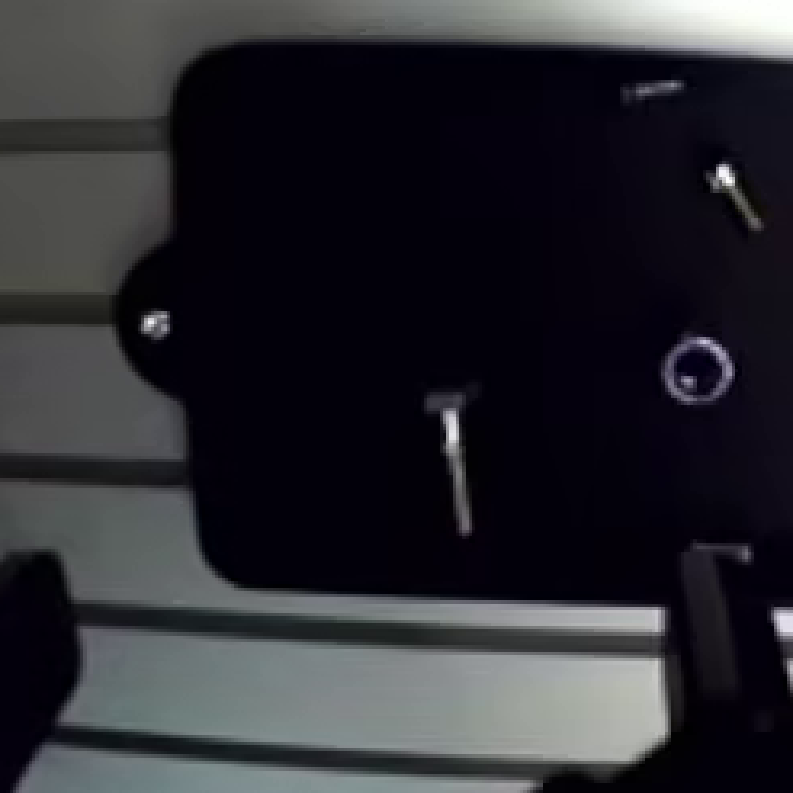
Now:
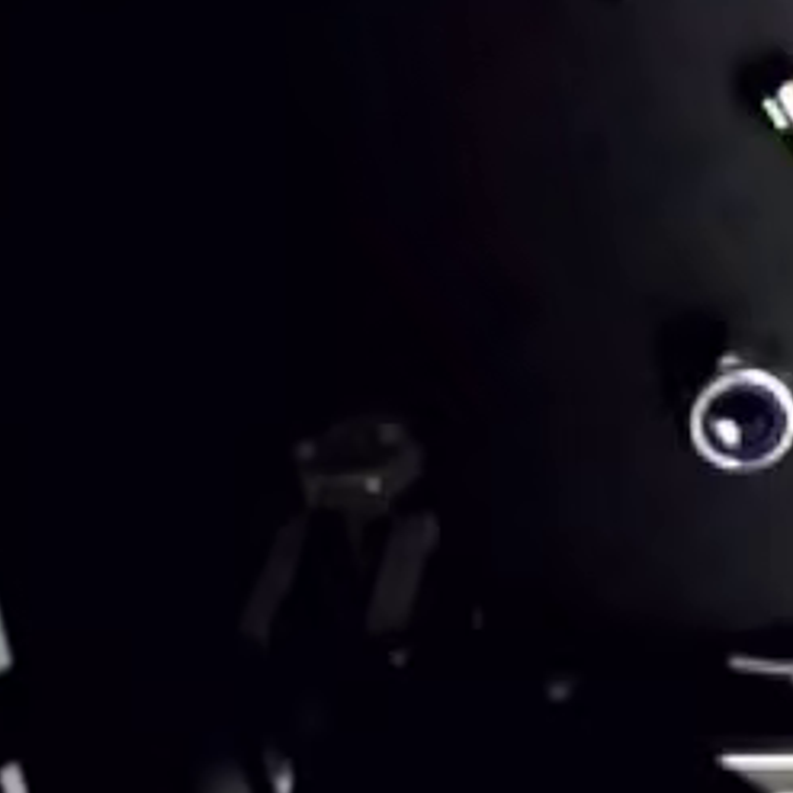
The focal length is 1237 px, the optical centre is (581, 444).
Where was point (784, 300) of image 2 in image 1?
[721, 297]
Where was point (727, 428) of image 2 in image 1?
[687, 378]
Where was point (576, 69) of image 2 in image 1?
[596, 154]
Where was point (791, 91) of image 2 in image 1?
[723, 168]
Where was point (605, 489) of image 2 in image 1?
[609, 422]
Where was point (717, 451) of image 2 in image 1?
[681, 391]
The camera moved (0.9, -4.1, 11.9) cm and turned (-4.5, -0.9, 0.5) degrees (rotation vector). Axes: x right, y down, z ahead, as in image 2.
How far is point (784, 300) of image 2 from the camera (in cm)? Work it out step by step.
Same point in image 1: (721, 297)
Lens distortion: small
Without the rotation = (721, 297) rotated by (4.5, 0.9, -0.5) degrees = (741, 196)
Disparity in y = 196 - 300 = -104 px
Pixels from centre = 196 - 444 = -248 px
Depth = (focal length × move down - pixels from centre × move ahead) / disparity = (1237 × (-4.1) - (-248) × 11.9) / (-104) = (-5071.7 - (-2951.2)) / (-104) = -2120.5 / (-104) = 20.4 cm
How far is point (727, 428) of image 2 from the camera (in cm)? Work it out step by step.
Same point in image 1: (687, 378)
Lens distortion: small
Without the rotation = (687, 378) rotated by (4.5, 0.9, -0.5) degrees = (706, 279)
Disparity in y = 279 - 428 = -149 px
Pixels from centre = 279 - 444 = -165 px
Depth = (focal length × move down - pixels from centre × move ahead) / disparity = (1237 × (-4.1) - (-165) × 11.9) / (-149) = (-5071.7 - (-1963.5)) / (-149) = -3108.2 / (-149) = 20.9 cm
